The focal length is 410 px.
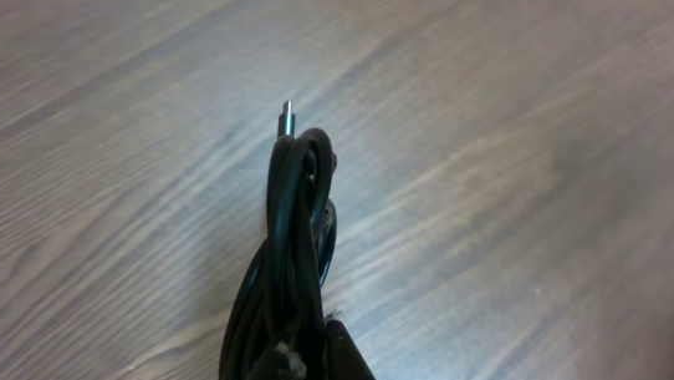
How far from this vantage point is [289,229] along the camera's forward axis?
0.096 metres

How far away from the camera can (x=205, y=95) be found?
0.333 meters

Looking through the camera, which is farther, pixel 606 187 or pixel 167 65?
pixel 606 187

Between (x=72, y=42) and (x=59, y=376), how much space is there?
265 mm

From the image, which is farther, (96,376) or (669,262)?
(669,262)

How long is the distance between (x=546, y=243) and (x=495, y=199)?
0.201 ft

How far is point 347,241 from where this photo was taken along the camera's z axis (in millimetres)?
340

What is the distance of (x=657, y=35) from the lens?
15.91 inches

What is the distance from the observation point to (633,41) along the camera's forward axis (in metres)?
0.400

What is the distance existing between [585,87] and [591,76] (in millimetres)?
13

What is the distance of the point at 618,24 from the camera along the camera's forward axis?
0.399 m

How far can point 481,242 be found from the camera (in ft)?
1.175

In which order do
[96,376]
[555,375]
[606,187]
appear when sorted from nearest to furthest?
1. [96,376]
2. [555,375]
3. [606,187]

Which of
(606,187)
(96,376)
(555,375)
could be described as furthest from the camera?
(606,187)

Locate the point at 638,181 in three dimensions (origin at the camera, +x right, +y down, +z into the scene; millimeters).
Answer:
(281, -8, 387)

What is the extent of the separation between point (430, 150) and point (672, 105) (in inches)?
9.75

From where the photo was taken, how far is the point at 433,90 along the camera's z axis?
1.193 feet

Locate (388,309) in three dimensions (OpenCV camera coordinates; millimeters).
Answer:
(43, 100, 341)

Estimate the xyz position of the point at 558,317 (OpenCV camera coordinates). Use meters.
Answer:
(0.196, 0.113, 0.363)

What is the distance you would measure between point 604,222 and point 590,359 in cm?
12.3

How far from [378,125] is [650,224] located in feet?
0.895

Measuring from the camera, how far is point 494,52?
0.376m

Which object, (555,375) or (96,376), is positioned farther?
(555,375)
